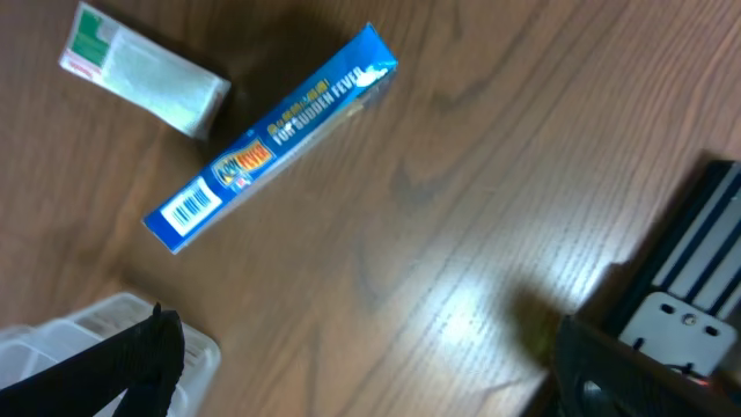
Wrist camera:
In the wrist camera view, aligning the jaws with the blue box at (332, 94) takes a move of 1.8cm to the left and 4.3cm up.
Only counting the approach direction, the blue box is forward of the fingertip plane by 12.9cm.
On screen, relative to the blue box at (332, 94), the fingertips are lower.
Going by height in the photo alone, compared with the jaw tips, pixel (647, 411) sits lower.
